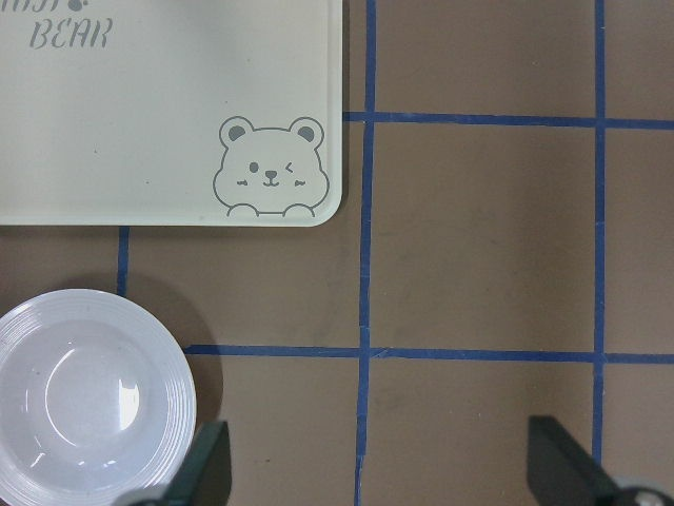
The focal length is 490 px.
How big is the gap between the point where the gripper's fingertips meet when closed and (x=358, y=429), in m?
0.36

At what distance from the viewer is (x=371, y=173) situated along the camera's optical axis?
0.50m

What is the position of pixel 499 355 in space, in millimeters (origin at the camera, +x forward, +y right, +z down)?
(499, 164, 105)

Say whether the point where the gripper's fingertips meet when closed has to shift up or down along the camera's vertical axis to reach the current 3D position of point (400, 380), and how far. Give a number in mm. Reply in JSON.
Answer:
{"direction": "down", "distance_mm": 71}

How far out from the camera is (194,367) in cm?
49.7

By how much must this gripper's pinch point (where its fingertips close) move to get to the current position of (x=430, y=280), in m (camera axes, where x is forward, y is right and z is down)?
(0.340, 0.081, -0.029)

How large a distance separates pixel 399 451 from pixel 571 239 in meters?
0.28

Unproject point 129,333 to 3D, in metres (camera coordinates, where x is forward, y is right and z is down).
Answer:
(0.467, -0.201, 0.077)

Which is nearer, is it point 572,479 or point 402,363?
point 572,479

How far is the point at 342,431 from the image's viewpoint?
1.630 ft

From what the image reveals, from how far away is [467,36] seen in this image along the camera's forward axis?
0.50 metres

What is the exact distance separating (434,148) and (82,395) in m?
0.43

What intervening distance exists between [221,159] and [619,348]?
0.45 metres

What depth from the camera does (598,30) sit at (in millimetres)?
504

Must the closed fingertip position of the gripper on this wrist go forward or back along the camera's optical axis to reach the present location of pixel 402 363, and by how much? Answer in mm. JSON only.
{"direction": "forward", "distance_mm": 338}

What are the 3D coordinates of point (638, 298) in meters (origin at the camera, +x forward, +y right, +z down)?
(0.501, 0.307, 0.047)

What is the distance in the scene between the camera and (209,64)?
499 mm

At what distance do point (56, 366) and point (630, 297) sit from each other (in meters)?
0.58

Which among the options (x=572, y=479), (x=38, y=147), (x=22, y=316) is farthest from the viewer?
(x=38, y=147)

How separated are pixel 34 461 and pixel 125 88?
0.38 m

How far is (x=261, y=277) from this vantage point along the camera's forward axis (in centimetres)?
49.9

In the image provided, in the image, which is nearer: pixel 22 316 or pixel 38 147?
pixel 22 316

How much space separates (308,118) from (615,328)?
380 mm

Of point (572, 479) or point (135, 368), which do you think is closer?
point (572, 479)

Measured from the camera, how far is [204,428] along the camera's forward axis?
14.1 cm

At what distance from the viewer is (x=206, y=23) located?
0.50m

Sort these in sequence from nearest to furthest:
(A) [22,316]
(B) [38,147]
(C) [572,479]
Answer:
(C) [572,479] < (A) [22,316] < (B) [38,147]
